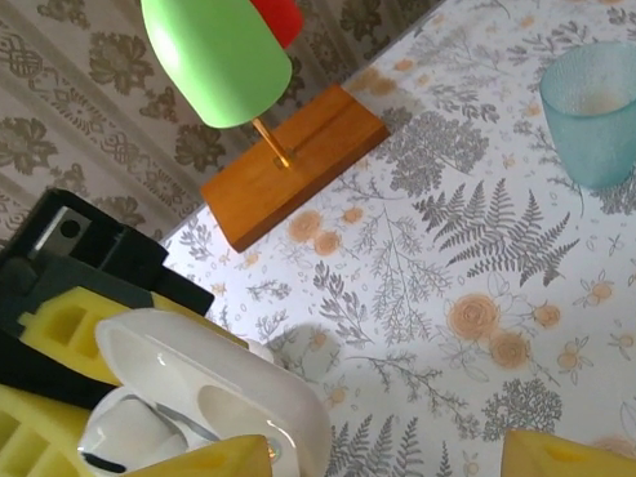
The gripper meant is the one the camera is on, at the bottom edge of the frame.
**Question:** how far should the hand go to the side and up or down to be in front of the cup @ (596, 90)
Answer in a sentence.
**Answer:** For the TCP to aim directly at the cup @ (596, 90), the required in-plane correction is 0.171m to the right and 0.030m up.

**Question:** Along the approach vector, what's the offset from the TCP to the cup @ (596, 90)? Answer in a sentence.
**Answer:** Measured along the approach axis, the fingertips are short of the cup @ (596, 90) by 0.343m.

